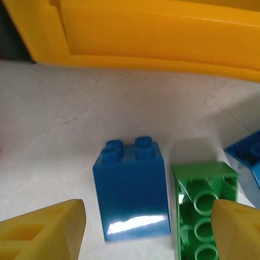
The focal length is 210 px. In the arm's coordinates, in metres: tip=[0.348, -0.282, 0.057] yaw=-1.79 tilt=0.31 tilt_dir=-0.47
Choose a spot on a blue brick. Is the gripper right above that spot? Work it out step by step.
Blue brick: pixel (131, 189)
Spot straight below the gripper: (148, 207)
Offset right in the picture ≈ -0.008 m
Offset up in the picture ≈ 0.008 m
Picture right, in the arm's axes = (cos(yaw), sin(yaw)) = (cos(-1.79), sin(-1.79)) = (-0.217, -0.976)
Picture up, in the arm's axes = (-sin(yaw), cos(yaw)) = (0.976, -0.217)
Move = offset right × picture right + offset up × picture up = -0.008 × (-0.217, -0.976) + 0.008 × (0.976, -0.217) = (0.010, 0.006) m
Goal = tip + move = (0.348, -0.282) + (0.010, 0.006) = (0.358, -0.276) m
Distance to move = √(0.010² + 0.006²) = 0.012 m
Lined up (within 0.02 m)? 0.012 < 0.02, so yes
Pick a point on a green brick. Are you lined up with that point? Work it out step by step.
Green brick: pixel (201, 211)
Spot straight below the gripper: (148, 207)
Offset right in the picture ≈ 0.029 m
Offset up in the picture ≈ -0.010 m
Picture right, in the arm's axes = (cos(yaw), sin(yaw)) = (cos(-1.79), sin(-1.79)) = (-0.217, -0.976)
Picture up, in the arm's axes = (-sin(yaw), cos(yaw)) = (0.976, -0.217)
Move = offset right × picture right + offset up × picture up = 0.029 × (-0.217, -0.976) + (-0.010) × (0.976, -0.217) = (-0.016, -0.026) m
Goal = tip + move = (0.348, -0.282) + (-0.016, -0.026) = (0.332, -0.308) m
Distance to move = √((-0.016)² + (-0.026)²) = 0.031 m
Lined up (within 0.02 m)? 0.031 ≥ 0.02, so no
